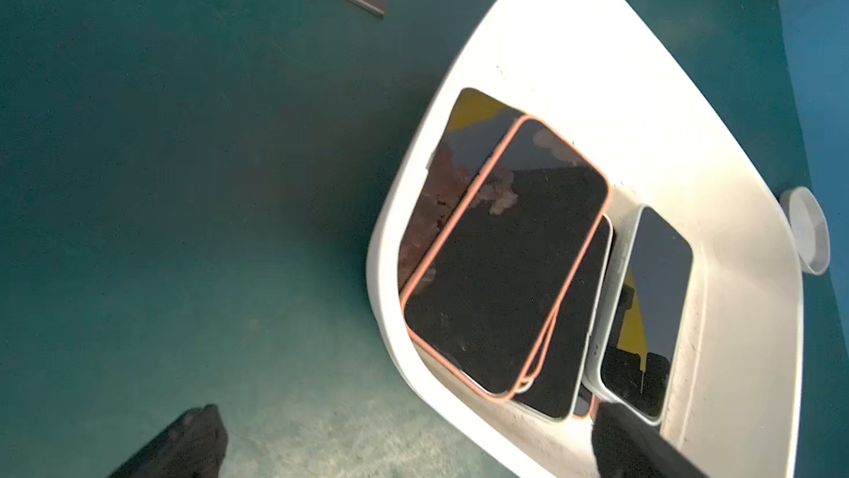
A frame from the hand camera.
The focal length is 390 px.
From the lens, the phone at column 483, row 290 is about 8.4 inches away.
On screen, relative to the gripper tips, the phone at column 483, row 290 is higher.
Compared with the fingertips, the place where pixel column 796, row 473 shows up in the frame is lower.
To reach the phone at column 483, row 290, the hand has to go right.
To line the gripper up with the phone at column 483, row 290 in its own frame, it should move 1.6 inches to the right and 2.1 inches down.
